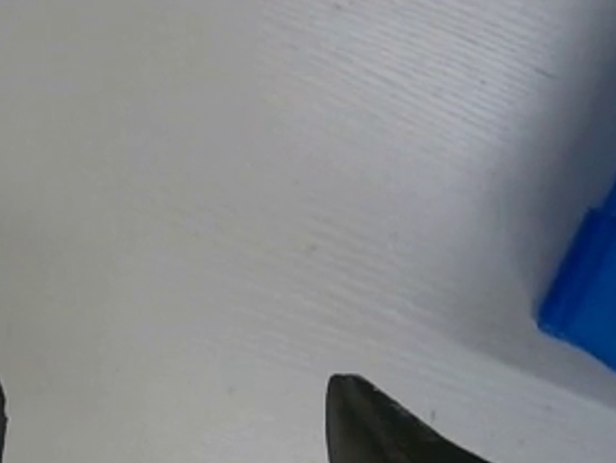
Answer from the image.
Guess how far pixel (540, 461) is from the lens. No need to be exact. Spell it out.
Thirty-nine centimetres
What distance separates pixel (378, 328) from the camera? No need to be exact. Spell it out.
Thirty-seven centimetres
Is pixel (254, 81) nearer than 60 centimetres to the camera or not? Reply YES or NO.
YES
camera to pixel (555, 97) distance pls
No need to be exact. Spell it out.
Thirty-six centimetres
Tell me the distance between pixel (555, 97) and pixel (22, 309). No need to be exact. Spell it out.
Twenty-three centimetres
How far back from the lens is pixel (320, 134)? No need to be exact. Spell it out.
Thirty-five centimetres
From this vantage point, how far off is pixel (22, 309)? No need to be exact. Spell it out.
Thirty-four centimetres
